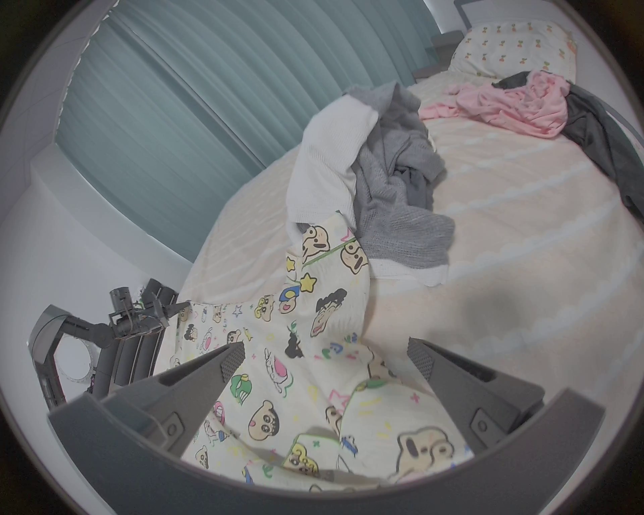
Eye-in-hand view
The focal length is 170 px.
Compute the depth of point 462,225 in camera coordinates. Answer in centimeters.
~16.3 cm
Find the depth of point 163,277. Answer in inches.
~61.7 in
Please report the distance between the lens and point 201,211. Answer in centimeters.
~146.0 cm
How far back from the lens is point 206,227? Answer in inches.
~63.1 in
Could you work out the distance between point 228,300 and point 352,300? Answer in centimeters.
~31.3 cm
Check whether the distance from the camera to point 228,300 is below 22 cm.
No
